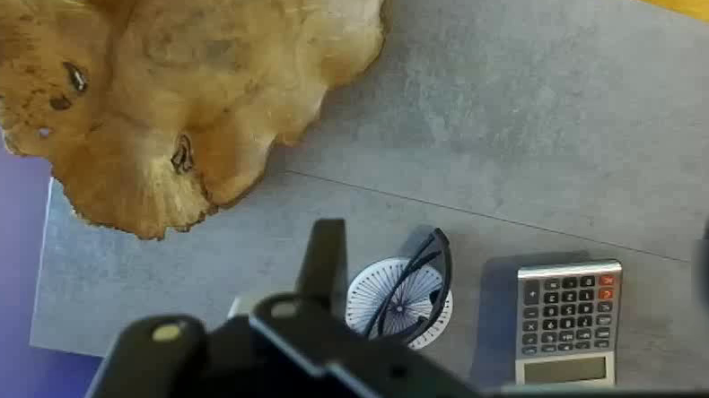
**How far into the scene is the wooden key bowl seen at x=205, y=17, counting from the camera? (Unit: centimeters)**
approx. 49.5 cm

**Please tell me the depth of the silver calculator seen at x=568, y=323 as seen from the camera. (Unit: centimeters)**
approx. 60.3 cm

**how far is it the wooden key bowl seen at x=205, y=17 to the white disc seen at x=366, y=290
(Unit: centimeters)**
approx. 28.4 cm

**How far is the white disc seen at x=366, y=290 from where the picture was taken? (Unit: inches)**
approx. 24.5 in

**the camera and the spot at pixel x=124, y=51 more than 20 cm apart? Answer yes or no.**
yes

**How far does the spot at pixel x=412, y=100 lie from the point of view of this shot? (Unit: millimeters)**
approx. 561 mm

